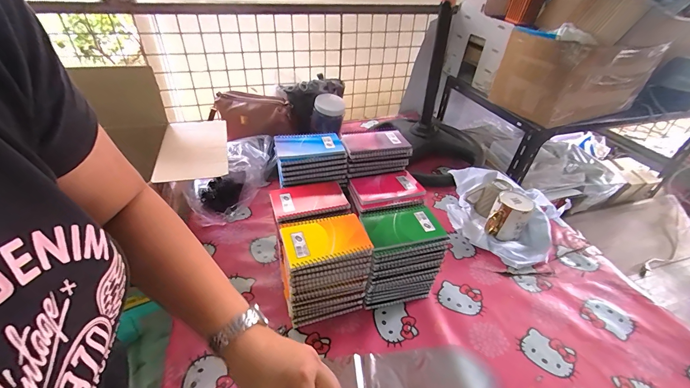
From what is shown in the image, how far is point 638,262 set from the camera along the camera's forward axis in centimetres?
112.8

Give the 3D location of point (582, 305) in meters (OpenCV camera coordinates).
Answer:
(0.461, 0.218, 0.610)

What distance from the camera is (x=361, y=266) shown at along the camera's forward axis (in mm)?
504

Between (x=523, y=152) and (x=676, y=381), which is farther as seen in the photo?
(x=523, y=152)

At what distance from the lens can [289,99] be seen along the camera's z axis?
0.974 meters

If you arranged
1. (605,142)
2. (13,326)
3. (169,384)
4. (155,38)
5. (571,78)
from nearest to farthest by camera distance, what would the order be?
1. (13,326)
2. (169,384)
3. (571,78)
4. (155,38)
5. (605,142)

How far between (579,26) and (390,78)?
583 millimetres

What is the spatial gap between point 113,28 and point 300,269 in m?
0.861

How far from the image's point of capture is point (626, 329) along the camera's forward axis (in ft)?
1.882

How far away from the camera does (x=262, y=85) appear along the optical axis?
1.057 m

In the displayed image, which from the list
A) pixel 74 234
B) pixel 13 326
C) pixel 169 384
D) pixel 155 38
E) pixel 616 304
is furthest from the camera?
pixel 155 38

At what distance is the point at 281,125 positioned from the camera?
97.0 centimetres

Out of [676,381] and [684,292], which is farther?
[684,292]

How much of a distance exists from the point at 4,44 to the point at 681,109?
5.507ft

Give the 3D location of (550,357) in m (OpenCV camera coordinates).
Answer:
(0.348, 0.276, 0.529)

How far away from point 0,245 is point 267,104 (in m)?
0.829

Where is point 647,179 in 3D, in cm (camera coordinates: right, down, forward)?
(112.2, -5.3, 116.4)

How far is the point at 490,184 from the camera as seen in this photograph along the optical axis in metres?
0.798

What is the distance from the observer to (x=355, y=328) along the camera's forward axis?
1.820ft

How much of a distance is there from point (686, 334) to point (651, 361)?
0.112 metres

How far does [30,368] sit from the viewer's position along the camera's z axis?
17.1 centimetres

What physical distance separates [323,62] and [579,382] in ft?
3.451

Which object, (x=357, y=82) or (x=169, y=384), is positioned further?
(x=357, y=82)
